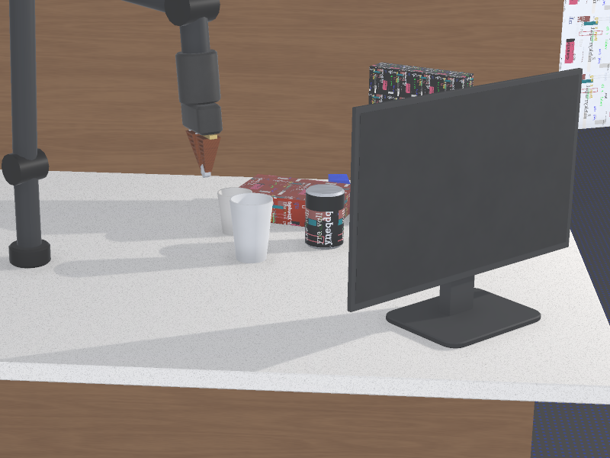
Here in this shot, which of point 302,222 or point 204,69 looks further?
point 302,222

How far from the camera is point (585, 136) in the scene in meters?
6.84

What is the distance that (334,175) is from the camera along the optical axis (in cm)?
284.6

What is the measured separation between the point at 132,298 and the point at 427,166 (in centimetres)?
57.2

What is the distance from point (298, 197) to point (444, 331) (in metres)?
0.64

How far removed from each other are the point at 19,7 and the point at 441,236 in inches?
32.06

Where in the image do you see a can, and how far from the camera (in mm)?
[324,216], 2483 mm

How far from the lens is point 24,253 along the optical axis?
2.37 m

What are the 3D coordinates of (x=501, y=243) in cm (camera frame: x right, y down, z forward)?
(32.5, 2.3, 218.7)

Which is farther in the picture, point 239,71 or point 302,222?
point 239,71

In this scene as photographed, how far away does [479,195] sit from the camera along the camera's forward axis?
2.12 meters

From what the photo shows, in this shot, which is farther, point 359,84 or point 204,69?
point 359,84

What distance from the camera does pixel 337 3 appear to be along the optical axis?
297.4cm

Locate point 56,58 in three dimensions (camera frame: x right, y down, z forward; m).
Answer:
(-0.575, -0.394, 3.054)

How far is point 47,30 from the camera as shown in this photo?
3036mm

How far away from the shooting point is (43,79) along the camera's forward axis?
307.1 cm

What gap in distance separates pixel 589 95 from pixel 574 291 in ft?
15.80

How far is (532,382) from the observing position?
6.383 feet
